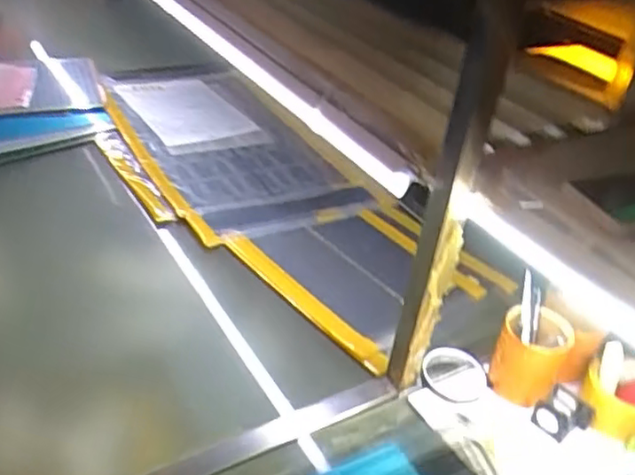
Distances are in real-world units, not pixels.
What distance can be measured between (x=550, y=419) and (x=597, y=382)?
0.082 meters

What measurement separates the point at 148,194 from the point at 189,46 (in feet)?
1.559

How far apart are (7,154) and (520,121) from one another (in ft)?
2.928

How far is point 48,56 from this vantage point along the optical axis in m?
1.904

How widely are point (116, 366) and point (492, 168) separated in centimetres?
55.0

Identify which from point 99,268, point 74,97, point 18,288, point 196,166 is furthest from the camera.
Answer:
point 74,97

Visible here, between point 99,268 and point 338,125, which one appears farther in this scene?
point 99,268

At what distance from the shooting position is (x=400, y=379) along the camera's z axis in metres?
0.805

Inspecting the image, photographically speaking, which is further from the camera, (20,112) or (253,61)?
(20,112)

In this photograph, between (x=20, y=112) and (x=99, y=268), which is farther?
(x=20, y=112)

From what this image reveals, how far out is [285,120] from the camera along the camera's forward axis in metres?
1.264

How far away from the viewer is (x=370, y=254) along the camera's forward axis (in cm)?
102.8

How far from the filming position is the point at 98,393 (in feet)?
2.701

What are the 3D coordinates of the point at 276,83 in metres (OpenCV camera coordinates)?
(-0.056, -0.209, 0.882)

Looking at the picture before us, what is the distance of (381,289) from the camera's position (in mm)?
968

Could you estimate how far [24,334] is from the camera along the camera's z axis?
85.5 centimetres

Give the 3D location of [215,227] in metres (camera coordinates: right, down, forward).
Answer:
(-0.164, -0.016, 1.042)

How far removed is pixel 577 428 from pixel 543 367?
8.0 centimetres

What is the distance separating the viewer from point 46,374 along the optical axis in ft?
2.692

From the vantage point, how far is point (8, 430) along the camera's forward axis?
73.5cm

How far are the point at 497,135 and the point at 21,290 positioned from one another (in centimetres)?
66.7

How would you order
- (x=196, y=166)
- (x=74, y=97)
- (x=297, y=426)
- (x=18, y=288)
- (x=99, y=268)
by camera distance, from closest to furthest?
(x=297, y=426)
(x=18, y=288)
(x=99, y=268)
(x=196, y=166)
(x=74, y=97)

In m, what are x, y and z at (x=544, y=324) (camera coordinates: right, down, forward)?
(0.288, 0.110, 0.821)
